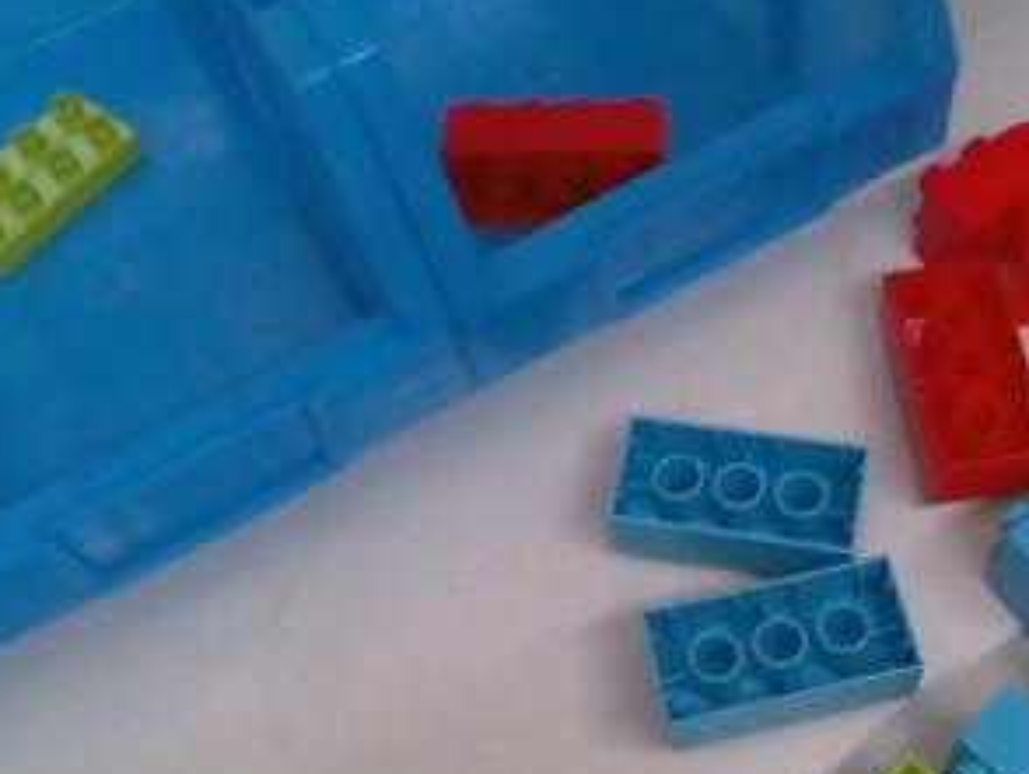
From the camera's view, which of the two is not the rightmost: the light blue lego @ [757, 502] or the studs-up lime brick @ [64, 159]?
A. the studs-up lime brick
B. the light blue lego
A
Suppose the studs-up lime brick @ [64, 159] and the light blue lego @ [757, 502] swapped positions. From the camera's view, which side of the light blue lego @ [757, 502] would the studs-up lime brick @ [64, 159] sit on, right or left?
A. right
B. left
A
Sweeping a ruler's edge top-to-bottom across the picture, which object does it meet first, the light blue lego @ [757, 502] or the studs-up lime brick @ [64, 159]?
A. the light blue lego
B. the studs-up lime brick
B
